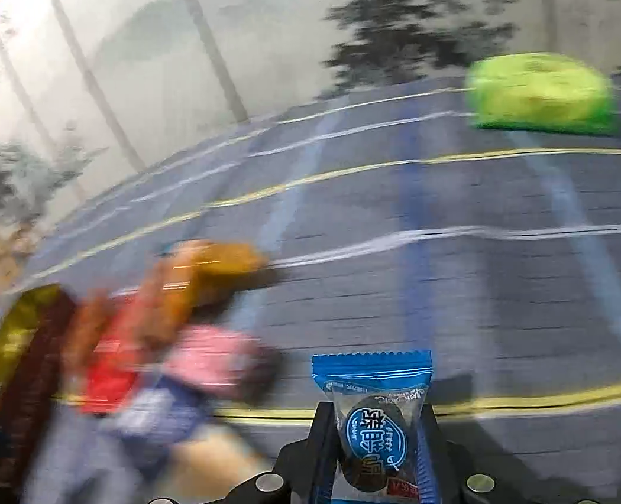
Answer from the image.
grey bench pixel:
not found
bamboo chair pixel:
bamboo chair not visible
the small blue-wrapped candy at column 375, row 439 range from camera:
8.9 centimeters
